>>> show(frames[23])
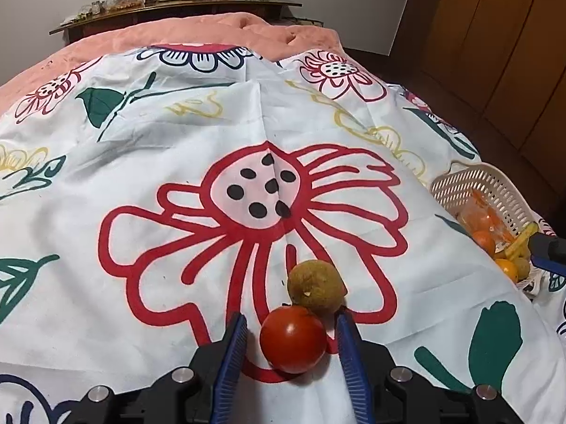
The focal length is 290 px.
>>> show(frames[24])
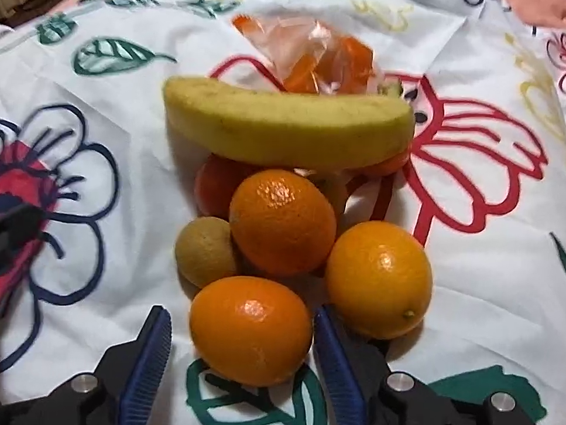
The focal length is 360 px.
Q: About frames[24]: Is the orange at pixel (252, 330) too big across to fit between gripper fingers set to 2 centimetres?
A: yes
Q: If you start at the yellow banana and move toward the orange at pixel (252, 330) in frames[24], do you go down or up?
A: down
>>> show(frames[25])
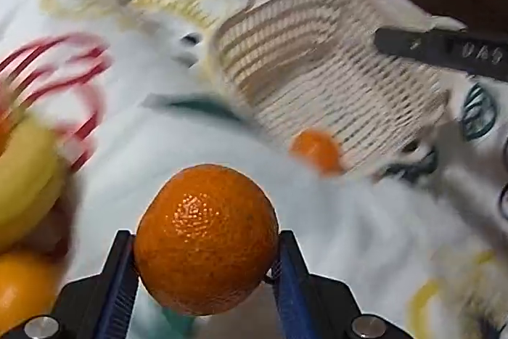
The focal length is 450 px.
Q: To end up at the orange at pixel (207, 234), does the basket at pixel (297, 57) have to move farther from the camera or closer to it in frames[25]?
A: closer
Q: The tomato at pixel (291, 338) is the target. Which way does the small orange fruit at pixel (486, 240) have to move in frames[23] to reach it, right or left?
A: left
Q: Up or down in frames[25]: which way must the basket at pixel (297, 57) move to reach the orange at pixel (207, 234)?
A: down
